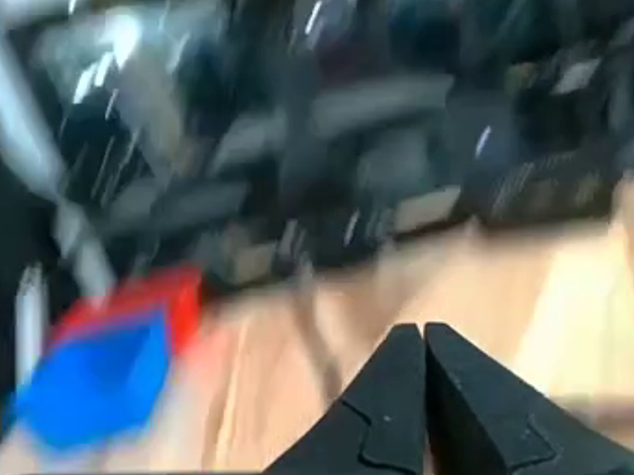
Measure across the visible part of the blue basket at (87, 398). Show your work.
True size ≈ 13.9 cm
Edges: (18, 414), (168, 362)
Size in the image = √((168 − 18)² + (414 − 362)²) = 159 px
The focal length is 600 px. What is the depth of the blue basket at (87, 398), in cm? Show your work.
Depth = focal length × true size / size in the image = 600 × 13.9 / 159 = 52.5 cm
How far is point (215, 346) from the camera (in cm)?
65.4
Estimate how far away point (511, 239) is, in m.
0.586
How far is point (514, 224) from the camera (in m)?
0.622
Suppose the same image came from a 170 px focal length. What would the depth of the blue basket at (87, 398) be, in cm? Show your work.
Depth = focal length × true size / size in the image = 170 × 13.9 / 159 = 14.9 cm
